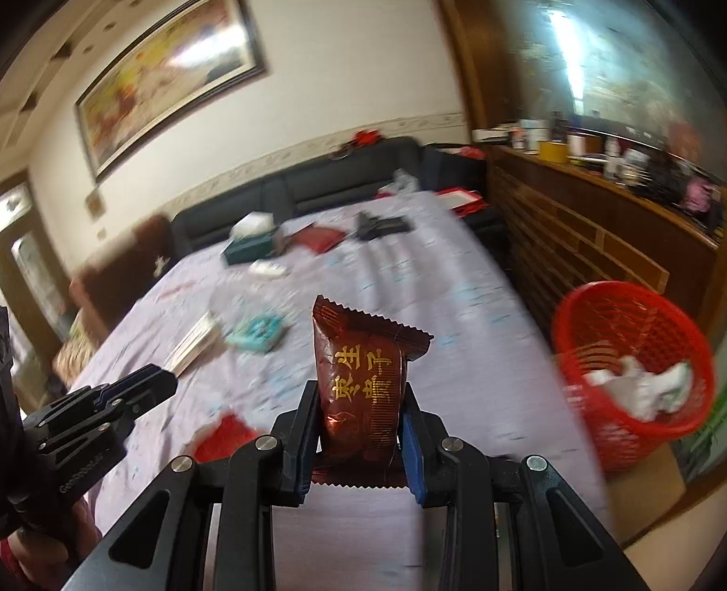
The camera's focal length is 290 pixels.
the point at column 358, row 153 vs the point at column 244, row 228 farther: point at column 358, row 153
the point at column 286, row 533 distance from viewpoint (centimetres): 15
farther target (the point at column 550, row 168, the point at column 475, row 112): point at column 475, row 112
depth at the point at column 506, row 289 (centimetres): 33
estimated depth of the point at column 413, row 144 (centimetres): 147
